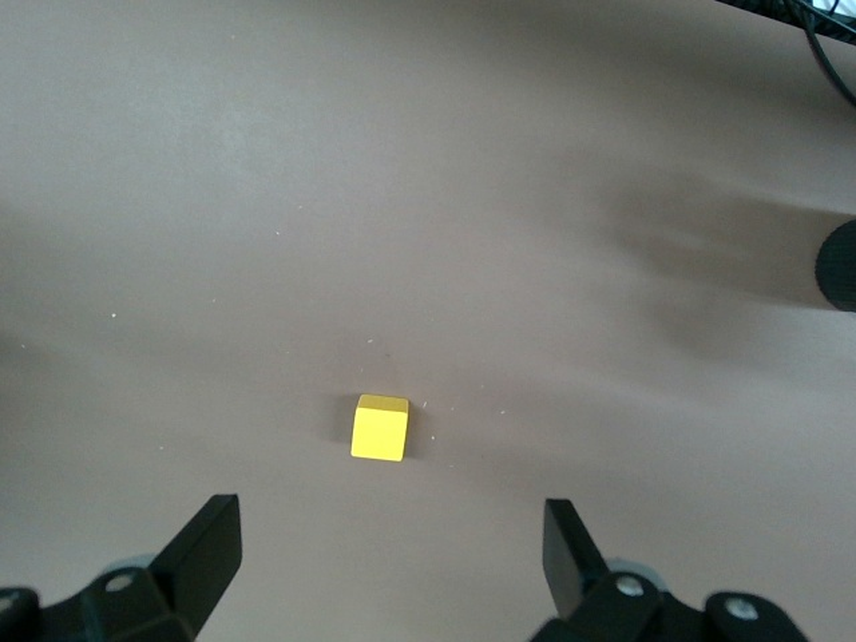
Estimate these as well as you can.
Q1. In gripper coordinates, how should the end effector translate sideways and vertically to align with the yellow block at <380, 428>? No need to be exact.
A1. Left 3 centimetres, then down 8 centimetres.

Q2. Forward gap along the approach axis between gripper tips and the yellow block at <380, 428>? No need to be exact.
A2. 32 centimetres.

